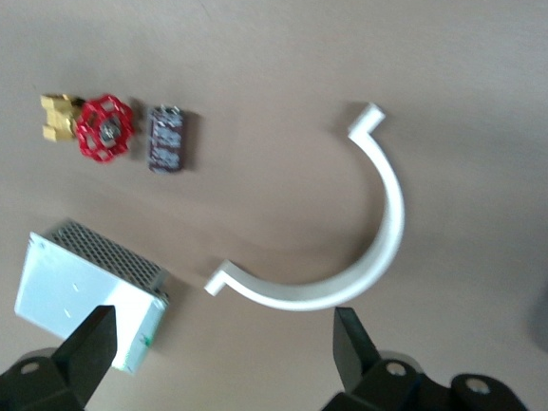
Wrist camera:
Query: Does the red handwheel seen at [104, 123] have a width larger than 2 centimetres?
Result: yep
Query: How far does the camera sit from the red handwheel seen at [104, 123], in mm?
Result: 263 millimetres
